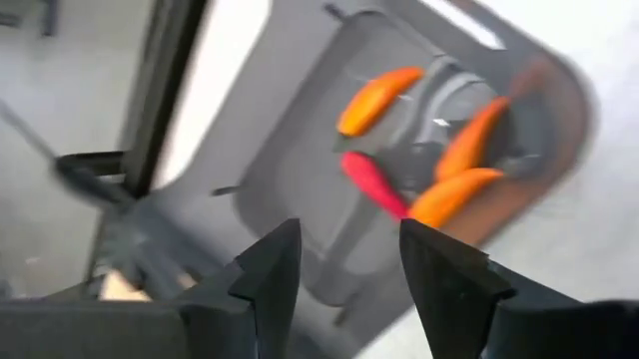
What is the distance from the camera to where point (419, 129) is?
188mm

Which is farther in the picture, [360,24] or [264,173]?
[264,173]

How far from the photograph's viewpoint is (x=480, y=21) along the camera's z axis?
0.167m

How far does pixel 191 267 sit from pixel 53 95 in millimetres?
2239

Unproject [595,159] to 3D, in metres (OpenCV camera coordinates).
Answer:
(0.132, -0.011, 0.155)

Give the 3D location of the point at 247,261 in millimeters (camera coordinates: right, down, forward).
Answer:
(-17, 18, 74)

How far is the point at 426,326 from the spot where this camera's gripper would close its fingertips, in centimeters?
3.5

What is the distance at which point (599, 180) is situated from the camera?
6.12 inches

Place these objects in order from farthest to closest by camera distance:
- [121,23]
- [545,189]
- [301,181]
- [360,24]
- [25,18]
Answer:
[25,18], [121,23], [301,181], [360,24], [545,189]

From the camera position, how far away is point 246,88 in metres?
0.237

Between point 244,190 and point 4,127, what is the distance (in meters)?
2.855

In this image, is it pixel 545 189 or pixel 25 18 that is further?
pixel 25 18

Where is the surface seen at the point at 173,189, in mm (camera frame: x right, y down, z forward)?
(-132, 7, 286)

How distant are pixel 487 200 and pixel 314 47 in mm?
141

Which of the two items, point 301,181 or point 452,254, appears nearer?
point 452,254

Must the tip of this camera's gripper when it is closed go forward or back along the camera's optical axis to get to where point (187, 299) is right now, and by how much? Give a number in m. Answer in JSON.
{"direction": "back", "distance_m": 0.052}

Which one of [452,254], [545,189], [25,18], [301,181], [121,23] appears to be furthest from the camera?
[25,18]

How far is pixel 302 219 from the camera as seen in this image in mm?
231

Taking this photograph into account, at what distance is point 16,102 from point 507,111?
283.0cm

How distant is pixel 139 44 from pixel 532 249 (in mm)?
1764

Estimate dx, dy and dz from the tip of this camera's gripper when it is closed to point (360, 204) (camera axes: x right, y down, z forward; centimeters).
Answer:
(1.5, -0.5, 10.1)

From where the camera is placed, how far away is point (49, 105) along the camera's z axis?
1.895 m

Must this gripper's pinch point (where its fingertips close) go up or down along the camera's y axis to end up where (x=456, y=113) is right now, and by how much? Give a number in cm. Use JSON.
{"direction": "up", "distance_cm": 5.7}

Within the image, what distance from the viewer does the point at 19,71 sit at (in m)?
1.980

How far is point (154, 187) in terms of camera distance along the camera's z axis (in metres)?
0.296

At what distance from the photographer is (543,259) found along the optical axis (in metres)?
0.171

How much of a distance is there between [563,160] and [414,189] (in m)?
0.075
